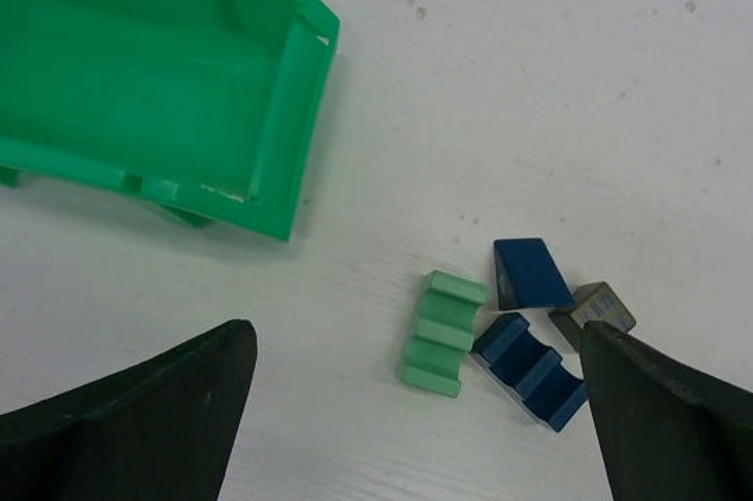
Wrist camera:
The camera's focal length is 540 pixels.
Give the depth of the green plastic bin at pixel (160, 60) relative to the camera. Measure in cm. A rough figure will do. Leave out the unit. 29
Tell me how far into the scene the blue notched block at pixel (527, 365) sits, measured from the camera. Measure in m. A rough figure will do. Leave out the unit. 0.28
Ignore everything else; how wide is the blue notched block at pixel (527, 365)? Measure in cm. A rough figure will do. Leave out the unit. 3
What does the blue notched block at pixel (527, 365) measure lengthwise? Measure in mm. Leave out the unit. 62
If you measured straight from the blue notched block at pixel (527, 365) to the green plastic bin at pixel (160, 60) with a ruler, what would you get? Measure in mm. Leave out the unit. 256
